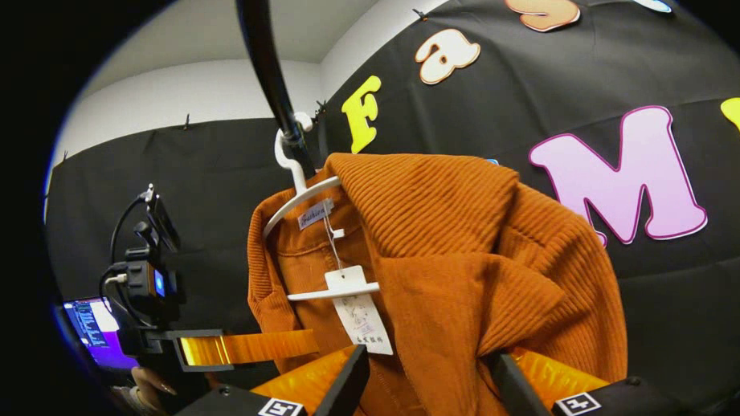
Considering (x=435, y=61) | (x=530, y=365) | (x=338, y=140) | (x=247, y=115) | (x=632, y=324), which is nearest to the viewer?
(x=530, y=365)

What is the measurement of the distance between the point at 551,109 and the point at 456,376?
575 millimetres

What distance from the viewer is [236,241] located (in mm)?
942

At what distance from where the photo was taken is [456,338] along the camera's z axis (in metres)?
0.10

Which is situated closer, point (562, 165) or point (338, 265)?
point (338, 265)

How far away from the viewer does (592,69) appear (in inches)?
12.15

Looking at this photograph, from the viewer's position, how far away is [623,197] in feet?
0.96

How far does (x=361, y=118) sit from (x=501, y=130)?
0.61 m

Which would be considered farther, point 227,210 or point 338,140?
point 338,140

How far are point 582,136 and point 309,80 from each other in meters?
2.37

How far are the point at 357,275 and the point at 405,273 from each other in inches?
3.02

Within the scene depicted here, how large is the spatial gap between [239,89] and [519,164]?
2344mm

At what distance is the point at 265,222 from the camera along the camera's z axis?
245 millimetres

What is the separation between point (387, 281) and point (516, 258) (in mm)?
67

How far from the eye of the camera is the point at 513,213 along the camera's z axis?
0.11 m

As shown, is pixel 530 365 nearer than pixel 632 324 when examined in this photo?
Yes

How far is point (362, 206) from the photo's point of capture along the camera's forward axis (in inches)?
5.41

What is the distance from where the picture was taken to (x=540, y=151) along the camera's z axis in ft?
1.44

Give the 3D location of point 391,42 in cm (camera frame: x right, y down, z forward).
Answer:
(3.9, -76.8, 84.2)

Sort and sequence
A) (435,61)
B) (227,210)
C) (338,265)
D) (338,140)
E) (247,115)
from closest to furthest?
(338,265) → (435,61) → (227,210) → (338,140) → (247,115)

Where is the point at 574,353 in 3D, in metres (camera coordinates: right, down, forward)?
(0.102, 0.086, 0.080)

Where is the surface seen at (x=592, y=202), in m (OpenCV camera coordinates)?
(0.412, -0.024, 0.349)

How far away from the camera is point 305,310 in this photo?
23.9 cm
